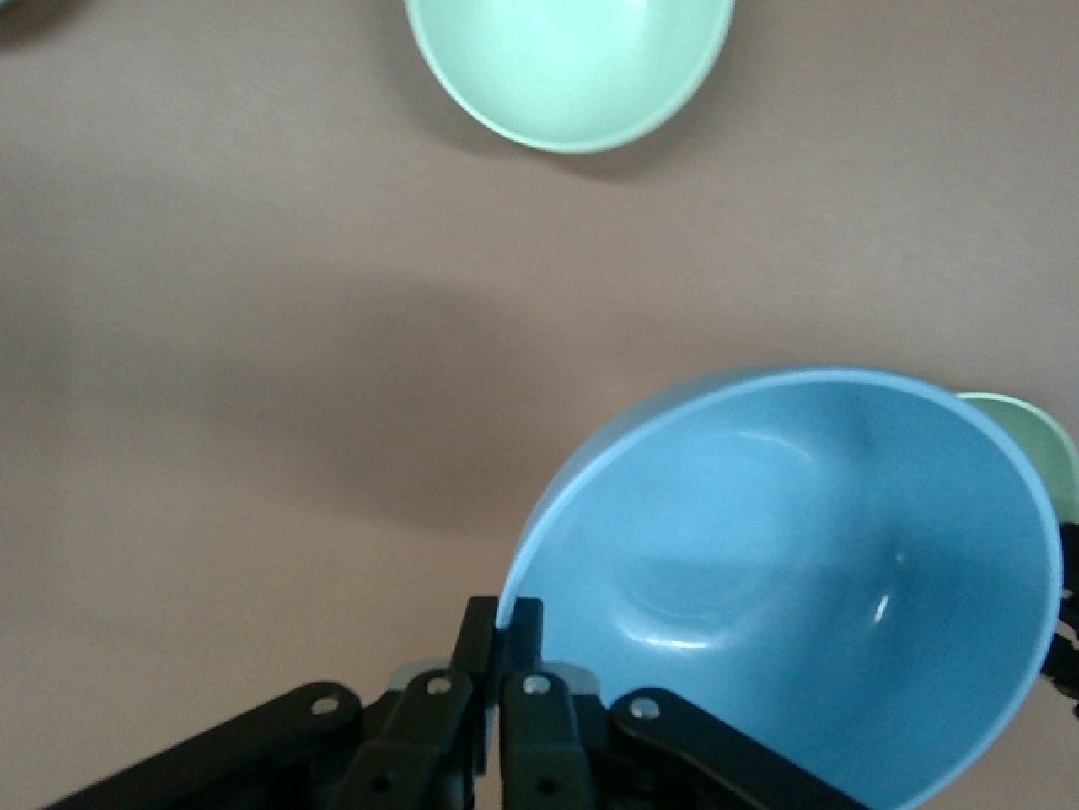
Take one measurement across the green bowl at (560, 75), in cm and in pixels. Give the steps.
True size ≈ 11.3 cm
Opposite edges: (437, 76), (705, 76)
Apparent size = 705 - 437 = 268 px
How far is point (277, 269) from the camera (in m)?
0.348
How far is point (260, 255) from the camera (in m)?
0.346
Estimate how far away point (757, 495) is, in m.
0.181
